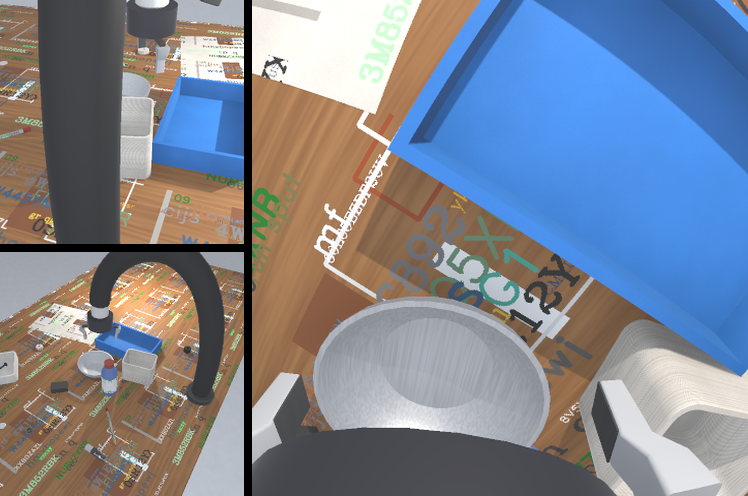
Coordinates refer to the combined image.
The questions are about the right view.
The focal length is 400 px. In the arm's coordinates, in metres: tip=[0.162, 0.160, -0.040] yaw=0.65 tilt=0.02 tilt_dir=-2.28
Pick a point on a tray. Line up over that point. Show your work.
Tray: pixel (647, 156)
Going straight down, the gripper lands at: (458, 312)
Gap right in the image ~ 0.092 m
Gap up in the image ~ 0.067 m
Image right, in the arm's axes = (cos(yaw), sin(yaw)) = (cos(0.65), sin(0.65)) = (0.796, 0.605)
Image up, in the arm's axes = (-sin(yaw), cos(yaw)) = (-0.605, 0.796)
Move = gap right * image right + gap up * image up = 0.092 * (0.796, 0.605) + 0.067 * (-0.605, 0.796) = (0.033, 0.109) m
Target = tip + move = (0.162, 0.160) + (0.033, 0.109) = (0.195, 0.269) m
Distance to move = sqrt(0.033**2 + 0.109**2) = 0.114 m
Already lined up (within 0.02 m)? 0.114 >= 0.02, so no
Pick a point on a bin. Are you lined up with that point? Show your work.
Bin: pixel (684, 387)
Going straight down, the gripper lands at: (458, 312)
Gap right in the image ~ 0.104 m
Gap up in the image ~ -0.027 m
Image right, in the arm's axes = (cos(yaw), sin(yaw)) = (cos(0.65), sin(0.65)) = (0.796, 0.605)
Image up, in the arm's axes = (-sin(yaw), cos(yaw)) = (-0.605, 0.796)
Move = gap right * image right + gap up * image up = 0.104 * (0.796, 0.605) + (-0.027) * (-0.605, 0.796) = (0.099, 0.041) m
Target = tip + move = (0.162, 0.160) + (0.099, 0.041) = (0.261, 0.201) m
Distance to move = sqrt(0.099**2 + 0.041**2) = 0.107 m
Lined up (within 0.02 m)? 0.107 >= 0.02, so no
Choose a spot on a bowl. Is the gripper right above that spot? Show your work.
Bowl: pixel (431, 372)
Going straight down, the gripper lands at: (458, 312)
Gap right in the image ~ -0.020 m
Gap up in the image ~ -0.061 m
Image right, in the arm's axes = (cos(yaw), sin(yaw)) = (cos(0.65), sin(0.65)) = (0.796, 0.605)
Image up, in the arm's axes = (-sin(yaw), cos(yaw)) = (-0.605, 0.796)
Move = gap right * image right + gap up * image up = -0.020 * (0.796, 0.605) + (-0.061) * (-0.605, 0.796) = (0.021, -0.061) m
Target = tip + move = (0.162, 0.160) + (0.021, -0.061) = (0.183, 0.099) m
Distance to move = sqrt(0.021**2 + (-0.061)**2) = 0.065 m
Lined up (within 0.02 m)? 0.065 >= 0.02, so no
